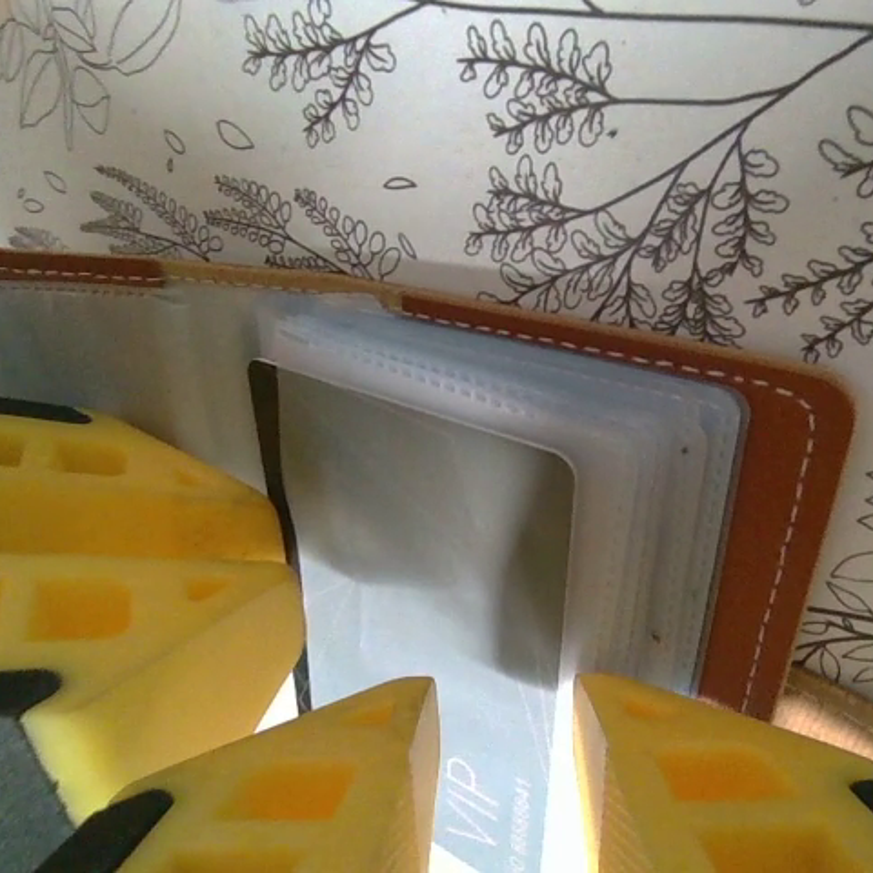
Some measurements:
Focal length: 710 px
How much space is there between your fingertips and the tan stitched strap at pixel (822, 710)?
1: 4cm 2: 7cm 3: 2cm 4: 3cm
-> 1
